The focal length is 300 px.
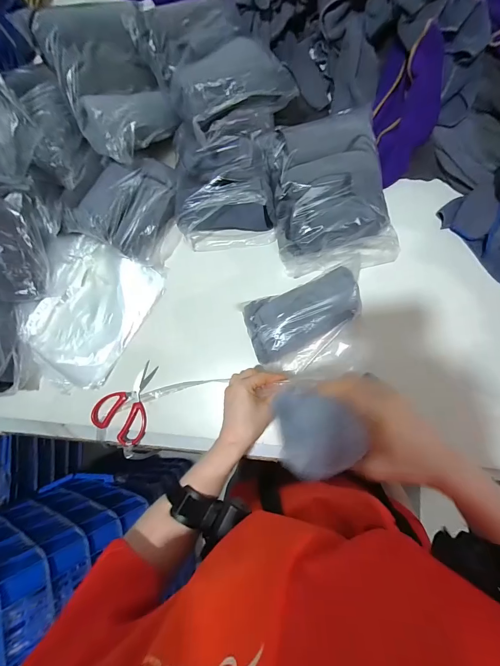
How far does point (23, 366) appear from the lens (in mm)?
530

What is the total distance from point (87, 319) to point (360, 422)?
18.97 inches

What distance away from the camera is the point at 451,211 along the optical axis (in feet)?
1.614

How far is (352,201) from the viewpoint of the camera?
45.2 cm

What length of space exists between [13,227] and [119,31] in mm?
336

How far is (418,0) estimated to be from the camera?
412 mm

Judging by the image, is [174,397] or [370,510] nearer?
[370,510]

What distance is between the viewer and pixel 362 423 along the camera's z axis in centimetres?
27.4

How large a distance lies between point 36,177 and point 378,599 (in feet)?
2.144

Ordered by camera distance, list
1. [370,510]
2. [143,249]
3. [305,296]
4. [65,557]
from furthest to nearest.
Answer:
[65,557] → [143,249] → [305,296] → [370,510]

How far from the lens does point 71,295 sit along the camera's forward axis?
540 millimetres

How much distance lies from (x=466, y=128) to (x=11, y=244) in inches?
29.08

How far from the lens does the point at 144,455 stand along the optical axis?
21.31 inches

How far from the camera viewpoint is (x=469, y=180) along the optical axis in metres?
0.478

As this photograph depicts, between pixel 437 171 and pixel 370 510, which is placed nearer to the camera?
pixel 370 510

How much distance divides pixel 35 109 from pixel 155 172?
189 mm

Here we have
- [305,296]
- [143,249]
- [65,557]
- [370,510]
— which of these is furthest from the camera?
[65,557]

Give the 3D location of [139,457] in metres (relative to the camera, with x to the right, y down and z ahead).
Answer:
(-0.197, 0.222, 0.537)

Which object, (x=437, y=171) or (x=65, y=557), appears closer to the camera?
(x=437, y=171)

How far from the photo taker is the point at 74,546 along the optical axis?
0.693 meters

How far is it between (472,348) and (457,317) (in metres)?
0.054

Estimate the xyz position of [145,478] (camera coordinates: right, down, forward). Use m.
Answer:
(-0.397, 0.552, 1.144)

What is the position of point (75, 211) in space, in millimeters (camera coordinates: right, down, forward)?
(-294, -205, 507)
